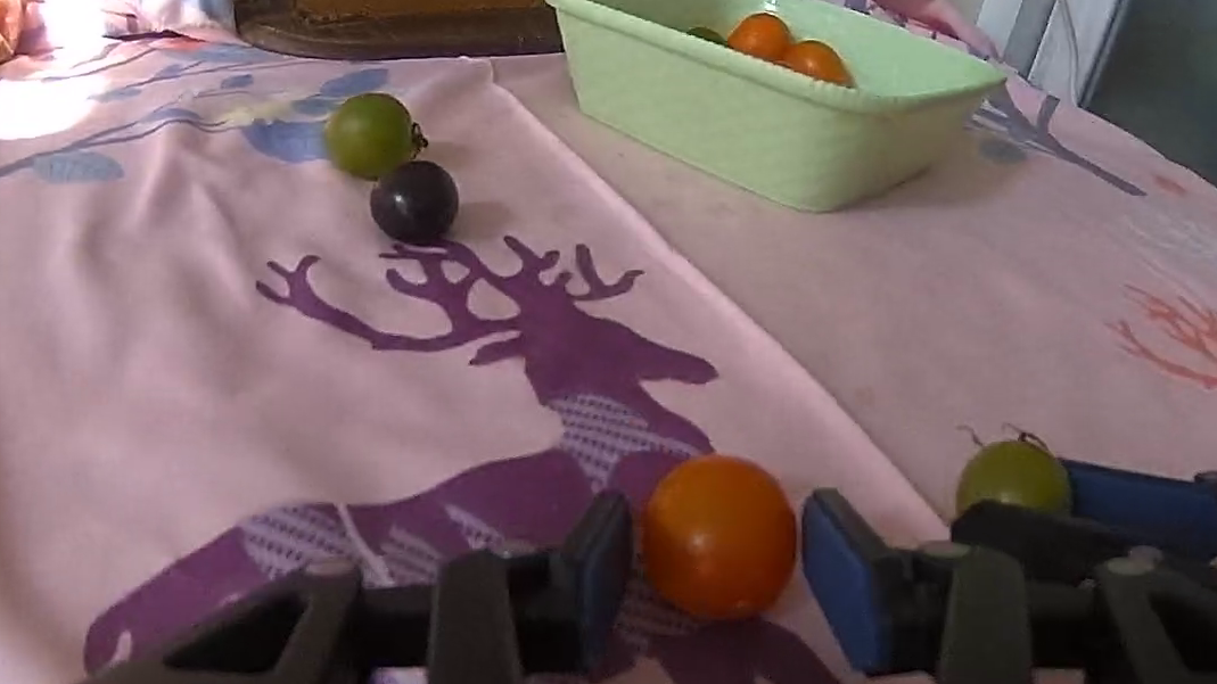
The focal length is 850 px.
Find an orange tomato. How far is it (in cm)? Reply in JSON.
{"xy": [718, 529], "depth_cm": 13.8}
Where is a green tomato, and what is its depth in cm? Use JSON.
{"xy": [370, 134], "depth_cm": 25.5}
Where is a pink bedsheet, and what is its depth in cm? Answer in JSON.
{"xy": [117, 355], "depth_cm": 16.6}
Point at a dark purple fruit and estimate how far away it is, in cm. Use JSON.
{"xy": [414, 202], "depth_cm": 23.0}
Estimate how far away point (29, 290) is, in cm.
17.2
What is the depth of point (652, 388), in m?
0.209
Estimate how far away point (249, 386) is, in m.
0.172
